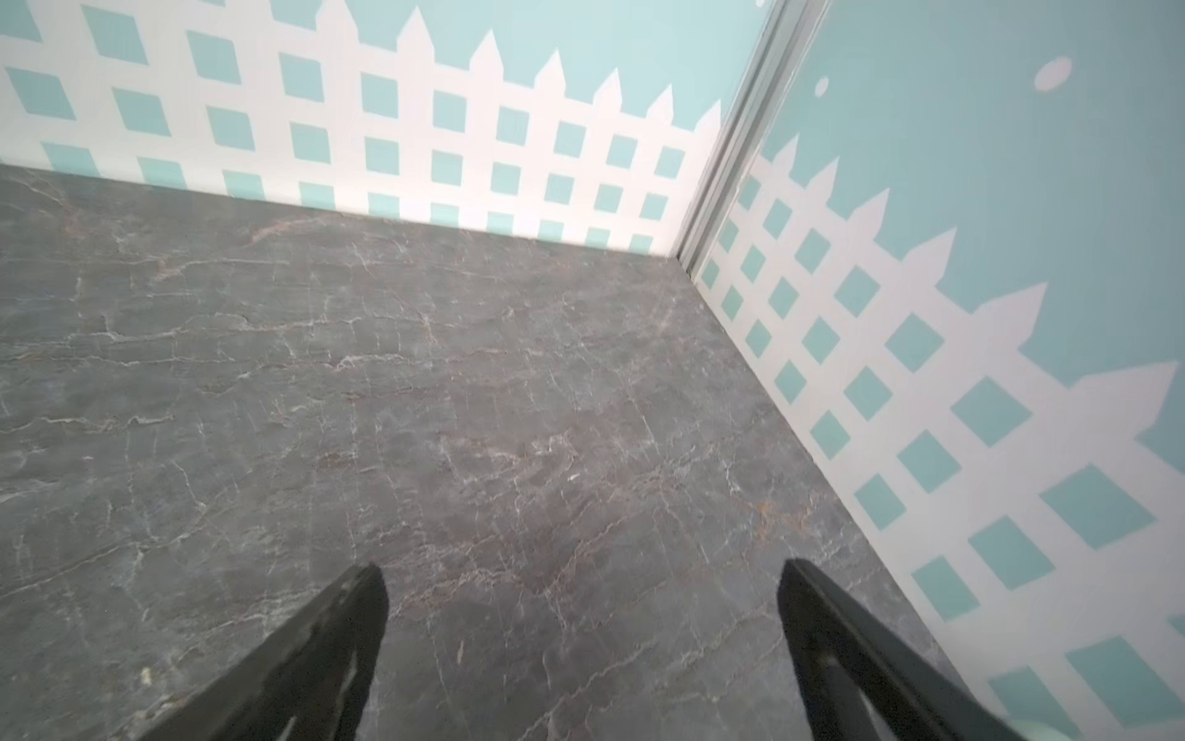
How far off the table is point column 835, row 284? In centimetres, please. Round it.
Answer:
8
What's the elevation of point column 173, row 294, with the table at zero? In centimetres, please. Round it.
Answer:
0
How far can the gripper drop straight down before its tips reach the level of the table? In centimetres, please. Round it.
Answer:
11
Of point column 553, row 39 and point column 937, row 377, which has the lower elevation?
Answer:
point column 937, row 377
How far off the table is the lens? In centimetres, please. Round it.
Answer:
21
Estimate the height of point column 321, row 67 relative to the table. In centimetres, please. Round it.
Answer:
10
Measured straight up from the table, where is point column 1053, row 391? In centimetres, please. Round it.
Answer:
12
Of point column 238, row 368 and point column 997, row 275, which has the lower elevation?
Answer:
point column 238, row 368
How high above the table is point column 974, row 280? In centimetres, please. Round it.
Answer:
14
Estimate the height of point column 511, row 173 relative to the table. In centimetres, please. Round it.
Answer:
4
